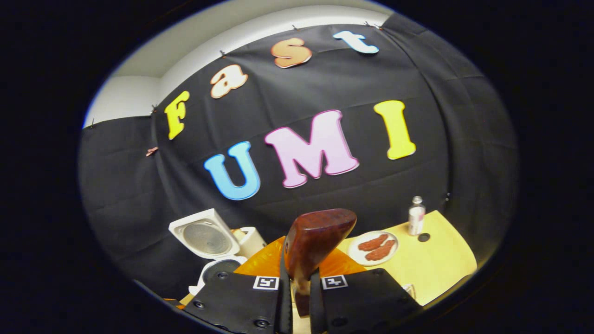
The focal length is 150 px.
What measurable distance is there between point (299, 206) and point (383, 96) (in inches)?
28.79

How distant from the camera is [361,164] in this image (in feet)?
1.990

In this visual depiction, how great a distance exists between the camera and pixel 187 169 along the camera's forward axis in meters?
0.690

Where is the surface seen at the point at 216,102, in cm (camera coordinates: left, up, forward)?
(43.1, 40.7, 61.5)

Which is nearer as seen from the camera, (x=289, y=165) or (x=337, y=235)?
(x=337, y=235)

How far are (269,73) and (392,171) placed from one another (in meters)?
0.803

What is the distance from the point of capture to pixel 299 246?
0.210 feet

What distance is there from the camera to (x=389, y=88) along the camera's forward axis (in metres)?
0.514

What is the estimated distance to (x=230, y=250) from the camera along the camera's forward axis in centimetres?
44.1

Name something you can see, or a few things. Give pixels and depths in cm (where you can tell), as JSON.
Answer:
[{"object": "wooden table", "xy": [441, 260]}, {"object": "wooden spoon", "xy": [315, 239], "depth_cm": 6.2}, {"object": "rice cooker", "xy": [209, 241], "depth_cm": 42.2}]

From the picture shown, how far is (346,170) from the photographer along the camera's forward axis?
2.042 feet

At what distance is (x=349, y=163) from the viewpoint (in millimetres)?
614

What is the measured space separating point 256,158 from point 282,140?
0.154 m

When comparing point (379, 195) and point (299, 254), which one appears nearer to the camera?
point (299, 254)

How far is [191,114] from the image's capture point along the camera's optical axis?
61.8 cm

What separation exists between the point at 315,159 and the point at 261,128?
295 mm

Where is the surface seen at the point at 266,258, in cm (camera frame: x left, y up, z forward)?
(2.4, -7.5, 9.1)

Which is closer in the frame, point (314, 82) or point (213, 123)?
point (314, 82)
